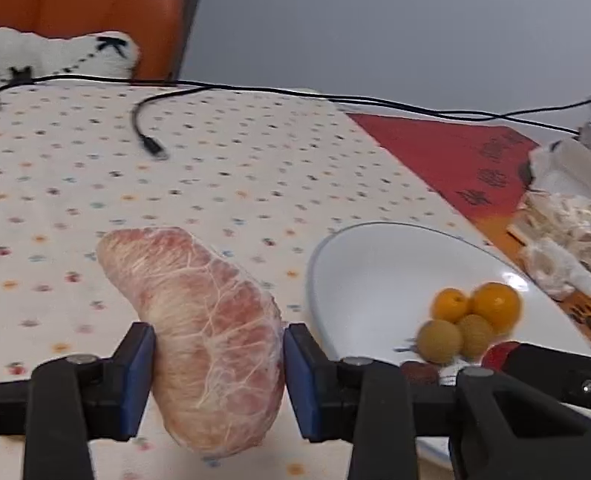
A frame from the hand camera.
Question: is pixel (321, 30) behind pixel (322, 423) depth-wise
True or false?
Answer: True.

Question: How far do you reckon pixel (15, 80) is from pixel (322, 423)? (in cm) A rough figure will do. Digits only.
Answer: 77

Question: Would you say pixel (409, 165) or pixel (70, 234) is farther from the camera?
Answer: pixel (409, 165)

Question: Is pixel (15, 80) out past 100 cm from the camera? True or false?
Answer: False.

Question: How far from pixel (321, 30) is pixel (470, 308)? (in cm) A rough figure will do. Digits only.
Answer: 113

Question: For this image, determine the depth of pixel (246, 220). (in cm) A rough figure will do. Digits only.
Answer: 39

